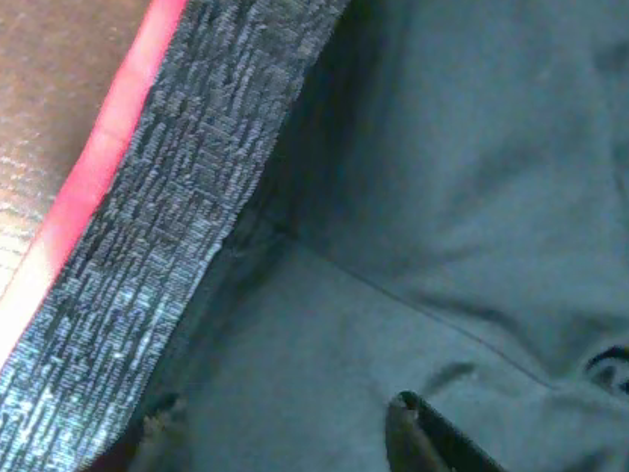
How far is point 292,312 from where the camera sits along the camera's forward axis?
0.516 ft

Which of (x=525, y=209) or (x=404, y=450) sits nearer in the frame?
(x=404, y=450)

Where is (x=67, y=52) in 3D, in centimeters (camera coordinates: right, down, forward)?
(-6.6, -4.9, 12.9)

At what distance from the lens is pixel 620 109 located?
202mm

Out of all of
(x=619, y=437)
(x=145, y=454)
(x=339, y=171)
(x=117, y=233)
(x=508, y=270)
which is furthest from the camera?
(x=619, y=437)

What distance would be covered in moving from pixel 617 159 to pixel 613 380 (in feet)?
0.298

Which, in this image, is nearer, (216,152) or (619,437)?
(216,152)

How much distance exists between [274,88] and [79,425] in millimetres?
113

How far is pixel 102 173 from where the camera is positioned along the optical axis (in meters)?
0.132

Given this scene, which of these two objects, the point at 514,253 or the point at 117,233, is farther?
the point at 514,253

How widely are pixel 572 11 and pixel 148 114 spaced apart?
0.161 metres

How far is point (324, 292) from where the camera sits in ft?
0.528

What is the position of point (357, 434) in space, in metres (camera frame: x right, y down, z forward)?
(0.014, 0.068, 0.167)

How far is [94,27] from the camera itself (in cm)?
13.1

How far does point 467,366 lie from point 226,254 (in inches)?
3.91

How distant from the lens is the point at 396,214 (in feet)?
0.545

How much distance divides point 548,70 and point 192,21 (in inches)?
5.13

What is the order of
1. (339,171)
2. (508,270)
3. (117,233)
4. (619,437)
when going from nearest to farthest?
1. (117,233)
2. (339,171)
3. (508,270)
4. (619,437)

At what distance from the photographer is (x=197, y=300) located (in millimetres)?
144

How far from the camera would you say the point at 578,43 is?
191 mm

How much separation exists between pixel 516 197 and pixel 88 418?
16.2 cm

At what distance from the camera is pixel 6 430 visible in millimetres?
129

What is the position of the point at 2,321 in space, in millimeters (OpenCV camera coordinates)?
(-84, 23, 127)
